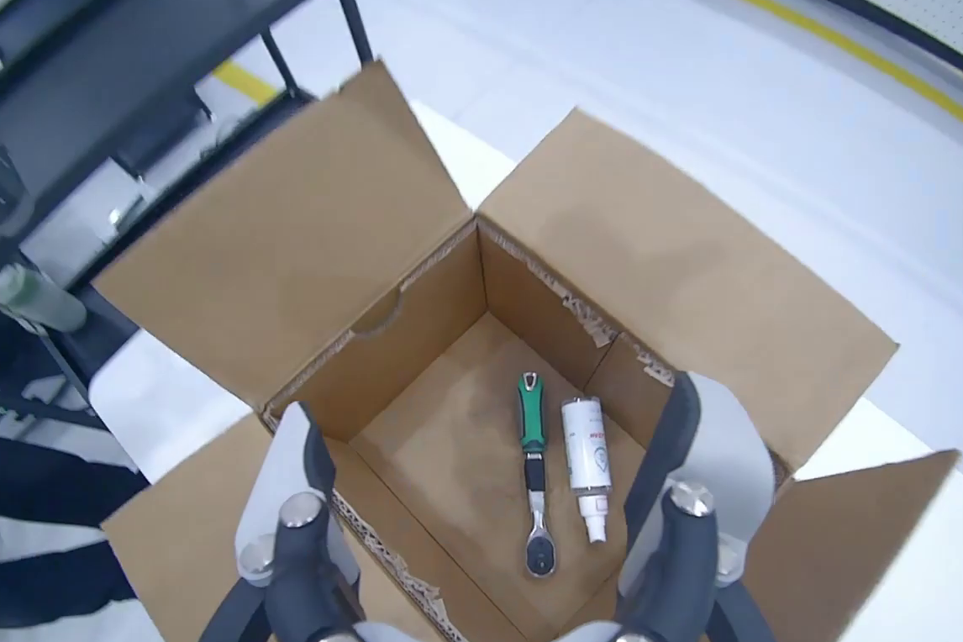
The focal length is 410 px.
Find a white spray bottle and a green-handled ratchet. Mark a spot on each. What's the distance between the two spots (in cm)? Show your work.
White spray bottle: at (586, 455), depth: about 38.6 cm
Green-handled ratchet: at (533, 473), depth: about 39.9 cm
Gap across the image: about 5.4 cm
Depth gap = 39.9 - 38.6 = 1.3 cm
Straight-line distance = sqrt(gap across the image^2 + depth gap^2) = sqrt(5.4^2 + 1.3^2) = 5.6 cm
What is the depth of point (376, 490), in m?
0.374
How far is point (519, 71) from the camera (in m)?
1.441
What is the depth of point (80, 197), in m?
1.269
